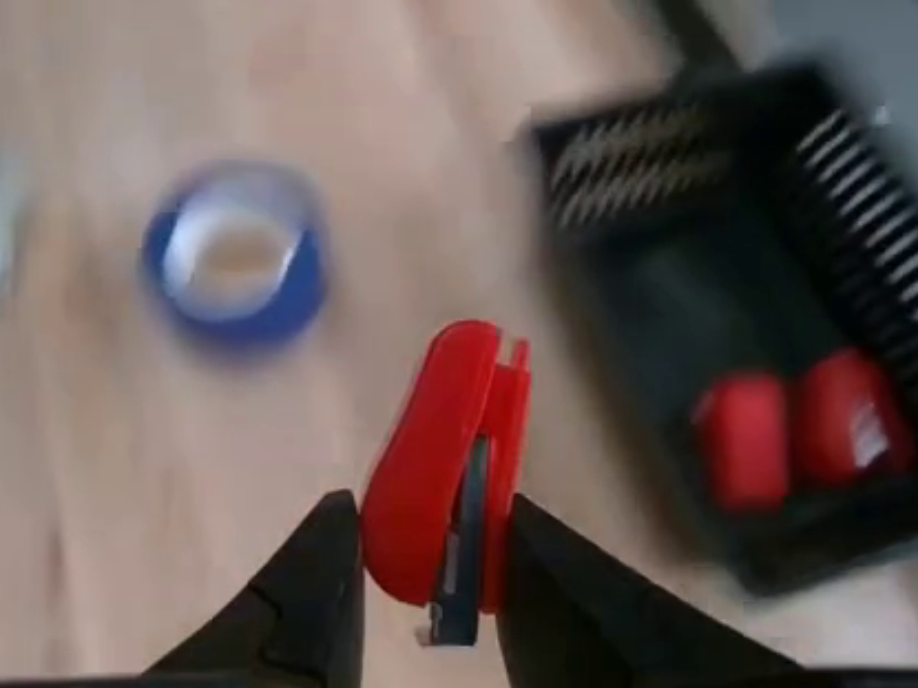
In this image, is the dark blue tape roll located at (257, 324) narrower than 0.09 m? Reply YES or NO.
YES
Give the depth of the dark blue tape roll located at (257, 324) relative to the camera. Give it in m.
0.235 m
